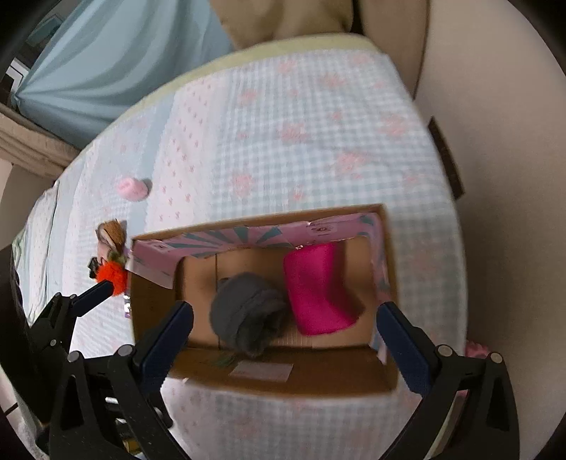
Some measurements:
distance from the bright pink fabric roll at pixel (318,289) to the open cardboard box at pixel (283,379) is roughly 10.2 cm
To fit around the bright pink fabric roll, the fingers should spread 7.0 cm.
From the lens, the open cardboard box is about 18.6 cm away.
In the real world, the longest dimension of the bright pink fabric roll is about 10.0 cm.
